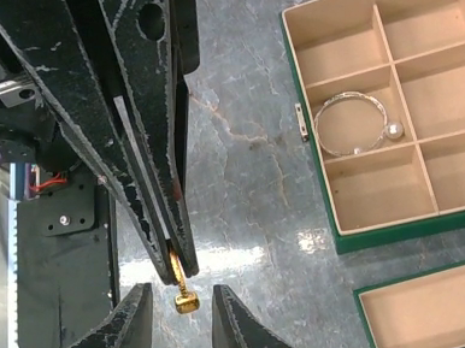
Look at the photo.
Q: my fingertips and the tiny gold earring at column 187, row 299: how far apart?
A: 0.002 m
